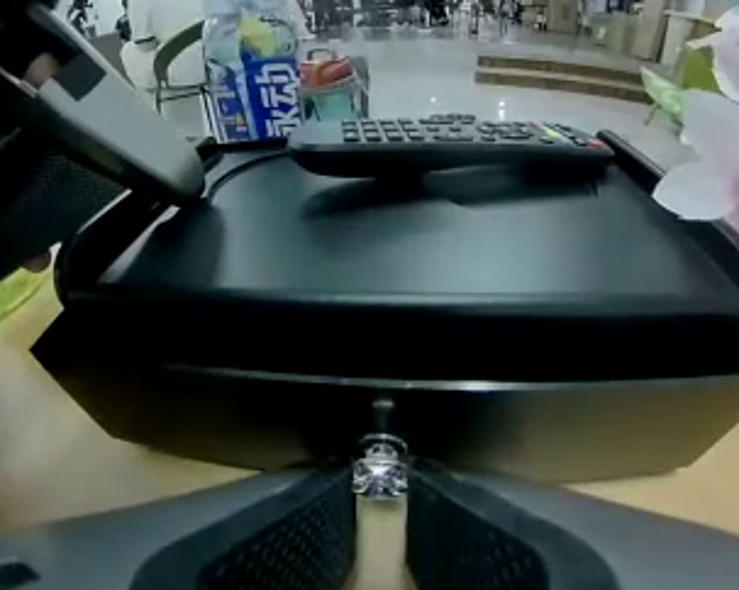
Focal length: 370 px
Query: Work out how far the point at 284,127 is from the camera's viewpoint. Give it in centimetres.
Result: It's roughly 26.0 cm from the lens.
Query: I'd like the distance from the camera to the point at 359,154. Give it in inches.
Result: The point at 359,154 sits about 5.4 in away.
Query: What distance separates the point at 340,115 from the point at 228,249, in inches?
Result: Somewhere around 56.2 in.
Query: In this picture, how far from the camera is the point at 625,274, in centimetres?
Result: 9.8 cm.
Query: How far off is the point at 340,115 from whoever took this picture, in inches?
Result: Close to 53.8 in.
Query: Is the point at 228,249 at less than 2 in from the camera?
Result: no
